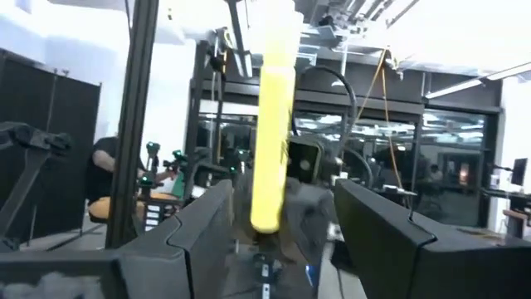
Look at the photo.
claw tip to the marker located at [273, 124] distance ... 0.04 metres
